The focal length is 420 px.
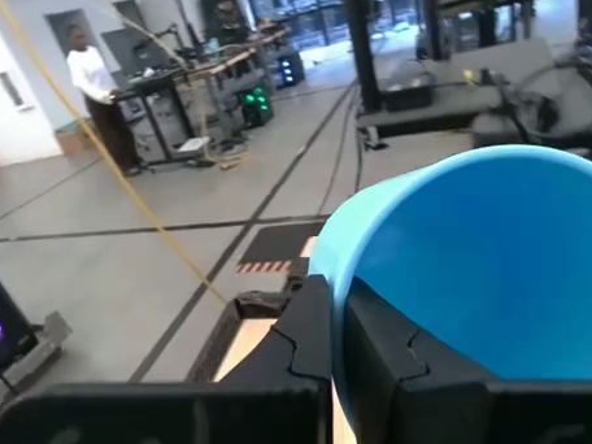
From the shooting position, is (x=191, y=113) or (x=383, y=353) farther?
(x=191, y=113)

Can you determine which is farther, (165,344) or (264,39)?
(264,39)

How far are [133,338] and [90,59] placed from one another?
3285 mm

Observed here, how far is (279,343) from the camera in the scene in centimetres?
6.9

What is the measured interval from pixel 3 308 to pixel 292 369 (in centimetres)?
235.8

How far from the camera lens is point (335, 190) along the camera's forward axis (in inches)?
116.21

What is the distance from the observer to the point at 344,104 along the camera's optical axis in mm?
4800

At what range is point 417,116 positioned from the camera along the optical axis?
3.400 ft

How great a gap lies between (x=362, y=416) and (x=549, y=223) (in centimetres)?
8.3

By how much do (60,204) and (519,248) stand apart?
4833mm

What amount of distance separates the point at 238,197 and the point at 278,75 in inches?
116.87

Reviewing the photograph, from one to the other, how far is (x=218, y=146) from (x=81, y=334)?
271.1cm

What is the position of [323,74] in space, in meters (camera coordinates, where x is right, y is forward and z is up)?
(0.395, 5.981, 2.096)

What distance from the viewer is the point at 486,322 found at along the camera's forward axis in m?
0.14

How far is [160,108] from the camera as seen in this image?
14.843ft

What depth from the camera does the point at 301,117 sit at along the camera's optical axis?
481.5 cm

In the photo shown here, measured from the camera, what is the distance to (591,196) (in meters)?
0.10

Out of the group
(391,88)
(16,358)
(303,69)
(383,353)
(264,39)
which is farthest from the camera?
(303,69)

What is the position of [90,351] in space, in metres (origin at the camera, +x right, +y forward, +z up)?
(-1.034, 2.090, -0.649)

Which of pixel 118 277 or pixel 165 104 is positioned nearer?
pixel 118 277

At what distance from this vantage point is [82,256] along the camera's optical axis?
3.09m

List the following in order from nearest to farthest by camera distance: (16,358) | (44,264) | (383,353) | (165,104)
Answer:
(383,353)
(16,358)
(44,264)
(165,104)

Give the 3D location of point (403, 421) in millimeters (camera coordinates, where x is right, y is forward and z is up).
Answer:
(15, 58, -28)
